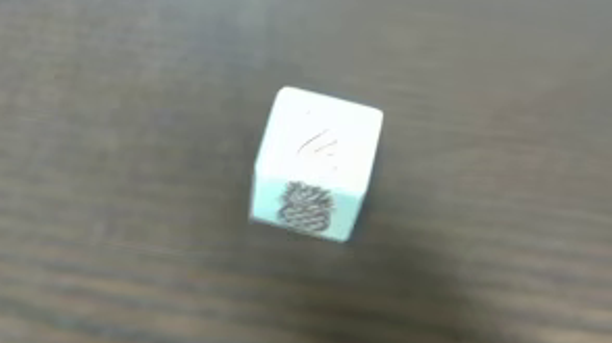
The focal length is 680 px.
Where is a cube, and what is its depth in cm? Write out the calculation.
Pixel: (323, 129)
Edge pixels: (297, 229), (331, 99)
Apparent size = √((331 - 297)² + (229 - 99)²) = 134 px
True size ≈ 4.0 cm
Depth = focal length · true size / apparent size = 680 · 4.0 / 134 = 20.3 cm
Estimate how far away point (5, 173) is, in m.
0.202
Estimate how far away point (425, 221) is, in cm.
21.5
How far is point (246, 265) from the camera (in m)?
0.199
